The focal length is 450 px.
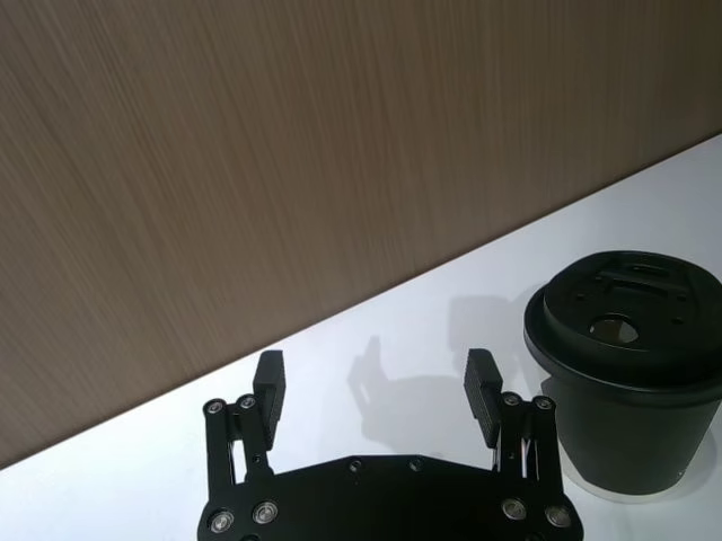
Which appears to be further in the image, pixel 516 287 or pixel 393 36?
pixel 516 287

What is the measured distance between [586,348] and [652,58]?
0.457 metres

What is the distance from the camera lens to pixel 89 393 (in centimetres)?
34.8

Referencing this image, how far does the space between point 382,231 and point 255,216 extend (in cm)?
12.0

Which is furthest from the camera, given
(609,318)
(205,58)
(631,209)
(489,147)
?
(631,209)

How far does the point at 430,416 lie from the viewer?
29.5 cm

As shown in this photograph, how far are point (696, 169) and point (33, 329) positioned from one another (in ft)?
2.245

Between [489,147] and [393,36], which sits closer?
[393,36]

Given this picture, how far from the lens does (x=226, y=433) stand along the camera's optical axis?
0.460 feet

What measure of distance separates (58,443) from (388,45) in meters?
0.410

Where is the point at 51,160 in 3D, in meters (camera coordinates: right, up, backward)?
(-0.195, 0.071, -0.278)

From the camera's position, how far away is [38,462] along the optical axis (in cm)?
33.3

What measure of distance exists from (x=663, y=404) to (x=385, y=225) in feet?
0.915

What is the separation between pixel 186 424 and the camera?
0.337m

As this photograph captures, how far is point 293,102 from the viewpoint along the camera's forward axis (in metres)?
0.330

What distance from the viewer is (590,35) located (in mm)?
426

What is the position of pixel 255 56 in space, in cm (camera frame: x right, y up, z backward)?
(-7.3, 15.0, -30.7)

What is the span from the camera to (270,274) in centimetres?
37.8

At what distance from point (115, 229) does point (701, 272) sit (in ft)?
1.129

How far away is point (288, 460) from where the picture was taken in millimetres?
289

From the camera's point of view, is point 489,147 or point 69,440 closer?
point 69,440

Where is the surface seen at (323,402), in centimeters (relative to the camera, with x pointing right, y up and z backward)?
(-2.7, -9.6, -32.6)

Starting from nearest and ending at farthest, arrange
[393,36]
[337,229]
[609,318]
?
[609,318], [393,36], [337,229]
